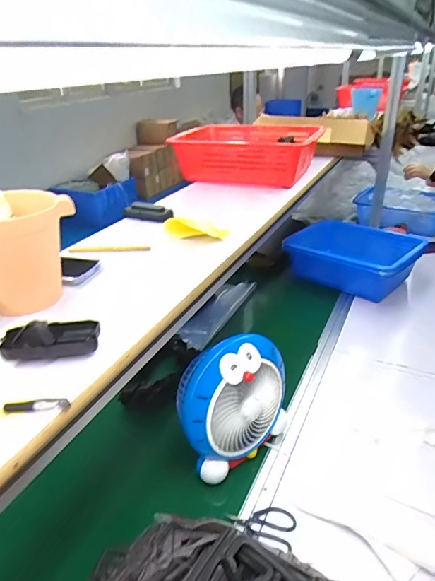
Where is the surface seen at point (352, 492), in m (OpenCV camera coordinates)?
(0.233, 0.348, 0.745)

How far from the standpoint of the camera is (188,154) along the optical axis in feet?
3.741

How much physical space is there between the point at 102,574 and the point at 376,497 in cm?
45.8

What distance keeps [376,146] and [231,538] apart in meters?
1.319

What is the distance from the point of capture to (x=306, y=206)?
211.7 centimetres

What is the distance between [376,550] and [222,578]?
278 mm

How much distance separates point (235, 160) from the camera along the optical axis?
43.81 inches

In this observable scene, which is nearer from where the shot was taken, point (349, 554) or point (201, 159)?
point (349, 554)

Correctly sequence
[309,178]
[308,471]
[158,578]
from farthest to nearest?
[309,178] > [308,471] > [158,578]

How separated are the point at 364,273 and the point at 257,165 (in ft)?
1.448

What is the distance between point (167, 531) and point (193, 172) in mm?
868

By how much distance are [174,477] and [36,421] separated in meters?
0.535

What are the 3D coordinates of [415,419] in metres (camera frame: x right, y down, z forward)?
(0.398, 0.259, 0.867)

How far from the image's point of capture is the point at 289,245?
53.15 inches

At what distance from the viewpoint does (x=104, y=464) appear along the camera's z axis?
874 mm

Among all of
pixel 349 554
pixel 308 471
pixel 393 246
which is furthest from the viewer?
pixel 393 246

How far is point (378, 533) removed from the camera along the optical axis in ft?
2.229

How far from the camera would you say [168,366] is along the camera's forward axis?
102.5 cm

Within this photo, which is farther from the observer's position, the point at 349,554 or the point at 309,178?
the point at 309,178

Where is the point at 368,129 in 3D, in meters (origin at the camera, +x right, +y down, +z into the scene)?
(0.450, -0.480, 1.289)

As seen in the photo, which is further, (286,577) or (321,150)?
(321,150)

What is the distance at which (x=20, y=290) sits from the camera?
591mm

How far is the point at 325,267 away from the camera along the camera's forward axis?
1314 mm
